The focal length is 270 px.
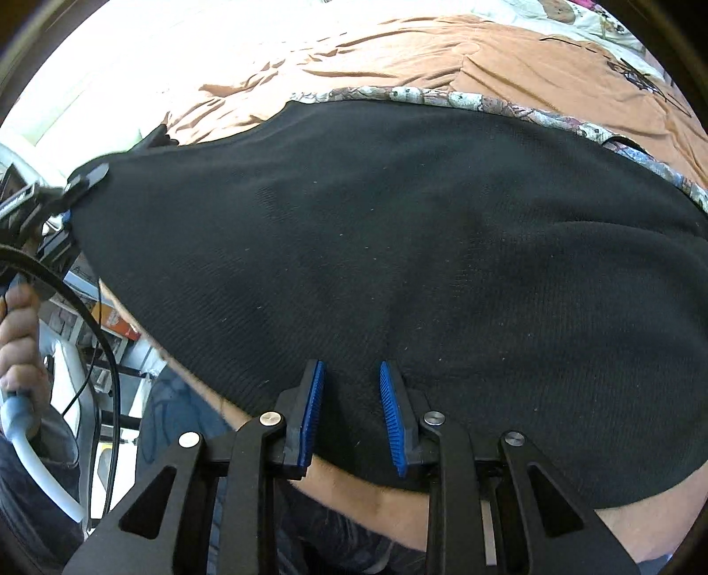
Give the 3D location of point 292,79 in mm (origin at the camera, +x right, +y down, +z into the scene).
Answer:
(-108, -399, 390)

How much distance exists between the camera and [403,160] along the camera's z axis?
17.1 cm

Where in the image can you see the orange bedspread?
(442, 49)

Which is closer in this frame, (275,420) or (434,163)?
(275,420)

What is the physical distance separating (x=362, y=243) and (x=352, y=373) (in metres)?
0.068

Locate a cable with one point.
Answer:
[101,336]

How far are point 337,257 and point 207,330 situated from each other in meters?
0.076

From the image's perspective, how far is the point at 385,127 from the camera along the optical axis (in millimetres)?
192

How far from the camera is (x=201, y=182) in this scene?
19.2 cm

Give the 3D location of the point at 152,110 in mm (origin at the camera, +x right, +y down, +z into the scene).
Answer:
(-609, -584, 555)

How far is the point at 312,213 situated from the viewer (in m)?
0.164

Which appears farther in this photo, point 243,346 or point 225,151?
point 225,151

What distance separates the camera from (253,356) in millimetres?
123

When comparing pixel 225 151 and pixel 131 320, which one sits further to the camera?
pixel 225 151

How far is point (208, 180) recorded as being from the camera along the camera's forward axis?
193 mm

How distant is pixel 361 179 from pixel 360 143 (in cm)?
4.4

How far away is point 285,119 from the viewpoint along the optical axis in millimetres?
245

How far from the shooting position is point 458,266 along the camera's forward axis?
0.129 meters

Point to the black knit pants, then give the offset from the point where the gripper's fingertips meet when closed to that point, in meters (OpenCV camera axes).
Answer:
[398, 247], offset (0.022, -0.064, 0.014)

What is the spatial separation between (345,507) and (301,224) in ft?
0.488
